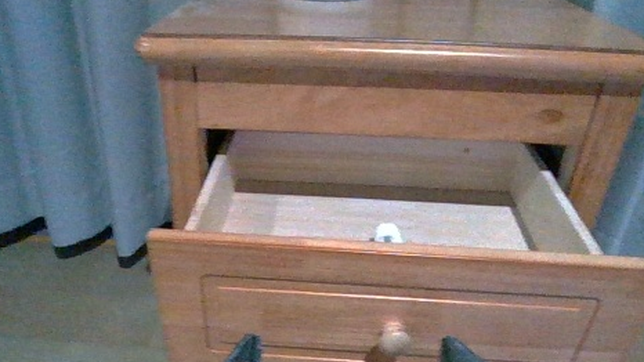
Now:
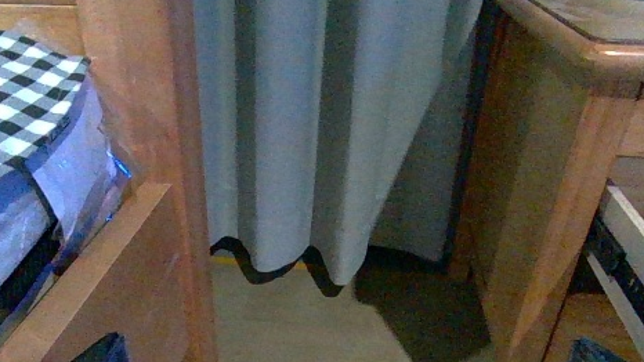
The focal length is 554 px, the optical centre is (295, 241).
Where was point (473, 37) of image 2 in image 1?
hidden
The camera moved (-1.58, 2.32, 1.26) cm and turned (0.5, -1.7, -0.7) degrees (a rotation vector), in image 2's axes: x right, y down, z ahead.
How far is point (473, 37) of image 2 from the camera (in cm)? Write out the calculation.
Match in image 1: hidden, so can't triangulate
Depth ≈ 78.6 cm
